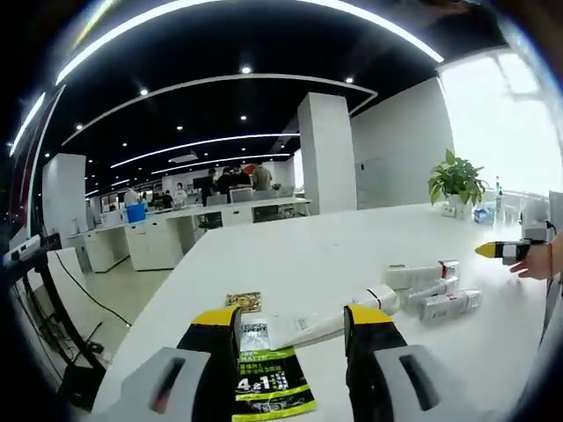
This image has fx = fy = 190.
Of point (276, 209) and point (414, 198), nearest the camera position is point (414, 198).
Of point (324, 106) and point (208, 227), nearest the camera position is point (324, 106).
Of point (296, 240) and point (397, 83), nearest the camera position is point (296, 240).
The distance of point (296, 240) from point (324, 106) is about 2.55 m.
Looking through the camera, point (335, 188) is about 2.58 m away.
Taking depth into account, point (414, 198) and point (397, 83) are 1.83 m apart.
